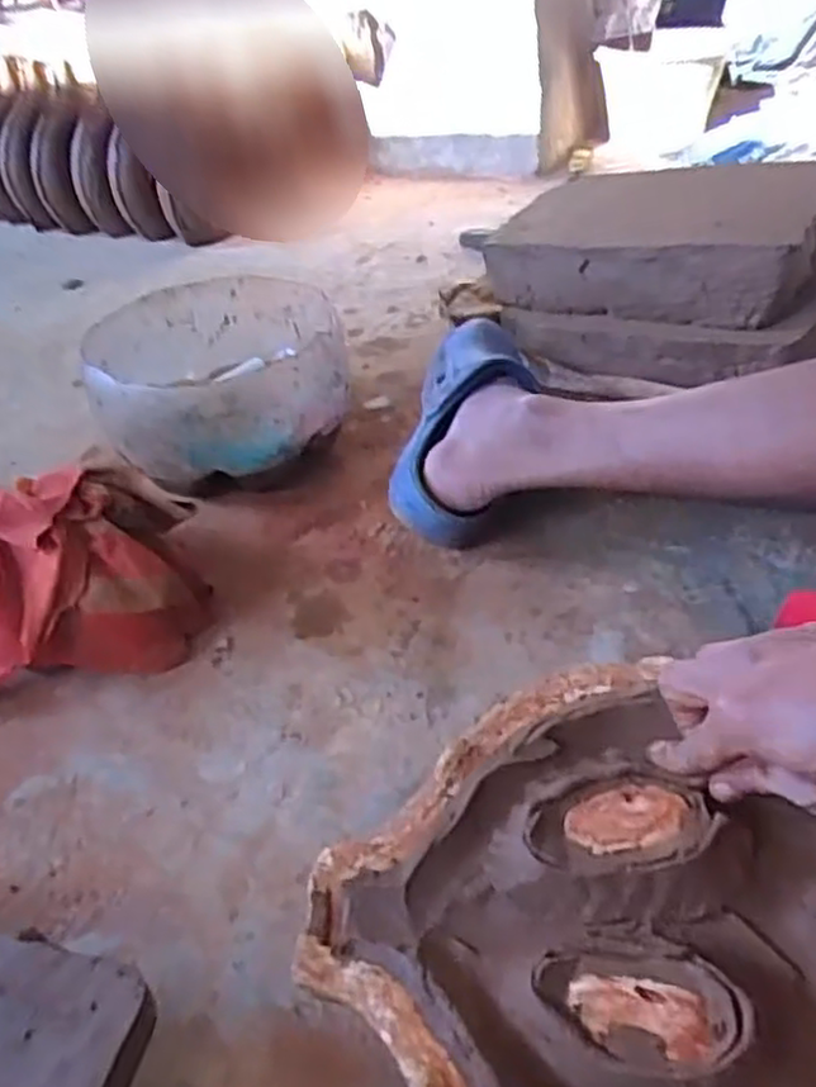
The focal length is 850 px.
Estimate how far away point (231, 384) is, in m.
0.76
